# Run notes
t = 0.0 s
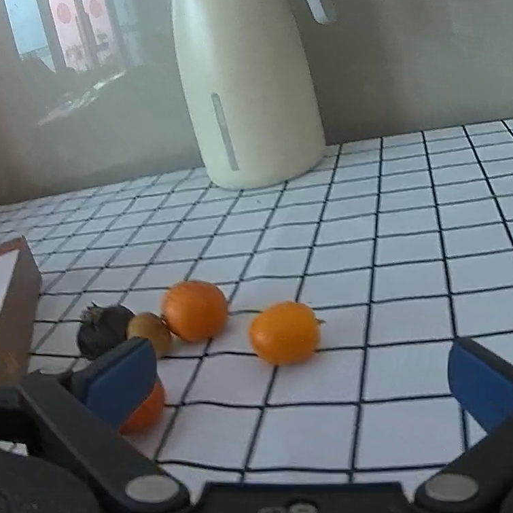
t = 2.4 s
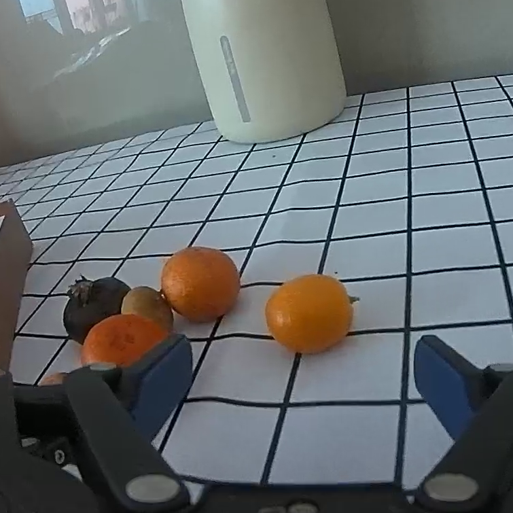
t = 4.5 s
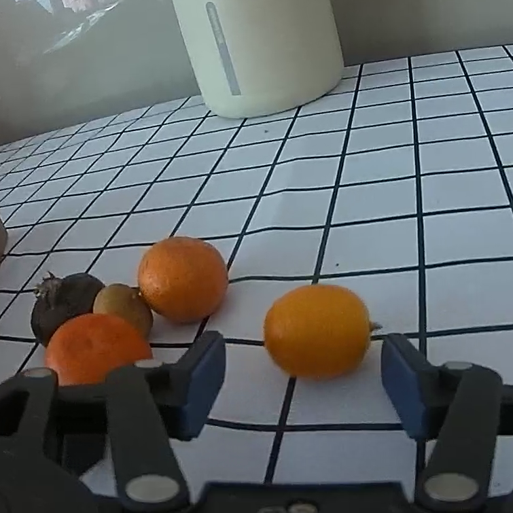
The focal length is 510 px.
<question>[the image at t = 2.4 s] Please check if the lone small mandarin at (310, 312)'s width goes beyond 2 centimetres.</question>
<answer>Yes</answer>
